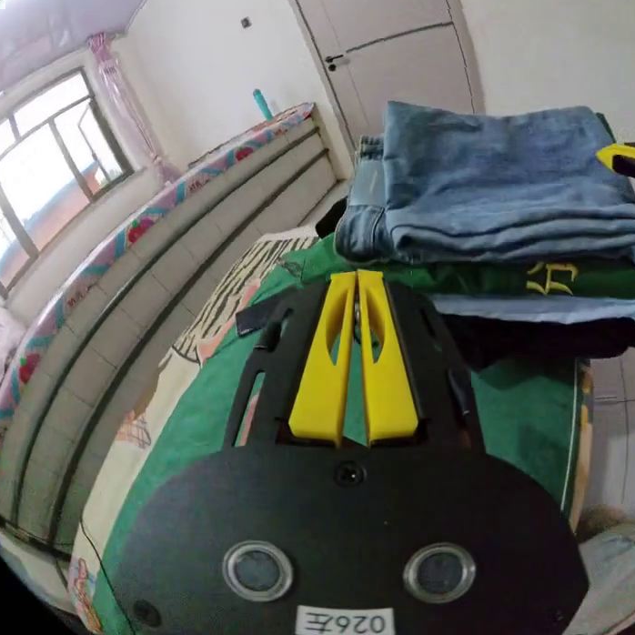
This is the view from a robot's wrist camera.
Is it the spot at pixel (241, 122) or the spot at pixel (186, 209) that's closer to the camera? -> The spot at pixel (186, 209).
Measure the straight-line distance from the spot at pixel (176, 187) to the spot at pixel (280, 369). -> Roughly 1423 mm.
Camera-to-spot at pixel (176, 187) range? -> Roughly 1117 mm.
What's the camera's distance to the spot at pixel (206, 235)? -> Roughly 1315 mm.
